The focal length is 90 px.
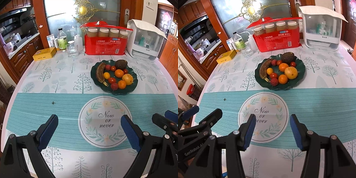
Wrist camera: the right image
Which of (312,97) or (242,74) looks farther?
(242,74)

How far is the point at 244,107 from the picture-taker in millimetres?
345

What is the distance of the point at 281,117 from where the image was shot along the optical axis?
28.2 cm

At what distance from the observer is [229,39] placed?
0.647 m

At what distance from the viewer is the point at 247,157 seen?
8.84 inches

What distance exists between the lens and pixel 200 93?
121.9 centimetres

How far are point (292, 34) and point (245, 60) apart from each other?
0.354 meters

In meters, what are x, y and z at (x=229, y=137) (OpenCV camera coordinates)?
(-0.037, 0.046, 0.065)

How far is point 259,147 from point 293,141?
0.384 ft

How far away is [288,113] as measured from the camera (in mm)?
282

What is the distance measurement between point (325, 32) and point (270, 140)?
621 millimetres

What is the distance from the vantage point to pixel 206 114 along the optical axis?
1.288 ft

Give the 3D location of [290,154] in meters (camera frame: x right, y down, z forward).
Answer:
(0.070, 0.205, 0.200)

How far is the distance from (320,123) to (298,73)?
0.764 ft

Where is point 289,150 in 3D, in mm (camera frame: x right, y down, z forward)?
(70, 193, 209)

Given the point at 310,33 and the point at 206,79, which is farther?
the point at 206,79

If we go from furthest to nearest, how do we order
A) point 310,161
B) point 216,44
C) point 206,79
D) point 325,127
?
point 216,44
point 206,79
point 325,127
point 310,161

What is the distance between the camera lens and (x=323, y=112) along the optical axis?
242mm

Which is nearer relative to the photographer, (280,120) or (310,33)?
(280,120)

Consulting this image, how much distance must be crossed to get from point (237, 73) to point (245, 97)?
20.0 centimetres

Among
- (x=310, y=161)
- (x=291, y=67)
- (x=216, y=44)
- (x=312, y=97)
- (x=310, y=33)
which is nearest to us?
(x=310, y=161)

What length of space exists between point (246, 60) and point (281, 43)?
265 mm

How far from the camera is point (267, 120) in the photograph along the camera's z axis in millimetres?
289
